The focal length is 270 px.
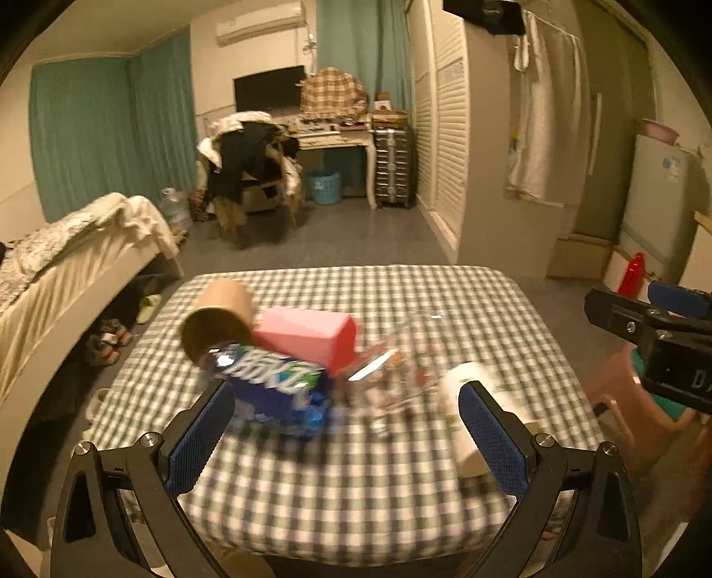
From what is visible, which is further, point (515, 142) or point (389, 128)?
point (389, 128)

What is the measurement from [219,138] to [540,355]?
1.77 meters

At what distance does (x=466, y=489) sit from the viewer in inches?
6.57

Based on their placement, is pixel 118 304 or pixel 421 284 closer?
pixel 421 284

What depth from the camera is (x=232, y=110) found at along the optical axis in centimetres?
209.7

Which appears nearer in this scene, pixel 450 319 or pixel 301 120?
pixel 450 319

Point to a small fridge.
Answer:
(659, 196)

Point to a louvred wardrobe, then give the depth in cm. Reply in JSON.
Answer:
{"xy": [445, 134], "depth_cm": 137.1}

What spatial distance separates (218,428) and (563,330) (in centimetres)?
138.4

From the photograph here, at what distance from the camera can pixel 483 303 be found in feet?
1.17

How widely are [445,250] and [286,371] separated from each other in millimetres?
1539

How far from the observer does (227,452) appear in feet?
0.66

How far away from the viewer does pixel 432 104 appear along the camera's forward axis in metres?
1.40

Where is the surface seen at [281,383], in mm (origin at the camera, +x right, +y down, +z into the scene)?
(-47, 58, 193)

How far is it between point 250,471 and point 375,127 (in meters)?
2.38

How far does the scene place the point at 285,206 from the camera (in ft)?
7.99

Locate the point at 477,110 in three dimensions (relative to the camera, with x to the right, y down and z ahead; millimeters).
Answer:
(553, -812, 839)

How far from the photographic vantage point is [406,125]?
73.82 inches

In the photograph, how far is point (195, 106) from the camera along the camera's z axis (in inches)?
80.80
